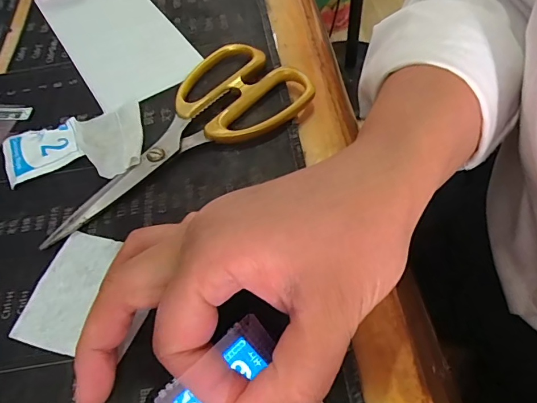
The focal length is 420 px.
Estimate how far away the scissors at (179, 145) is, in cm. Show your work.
Edge pixels: (39, 246), (308, 103)
Actual size across the view ≈ 19.4 cm
Apparent size = √((308 − 39)² + (246 − 103)²) = 305 px
Distance from the camera = focal length × actual size ÷ apparent size = 420 × 19.4 ÷ 305 = 26.7 cm
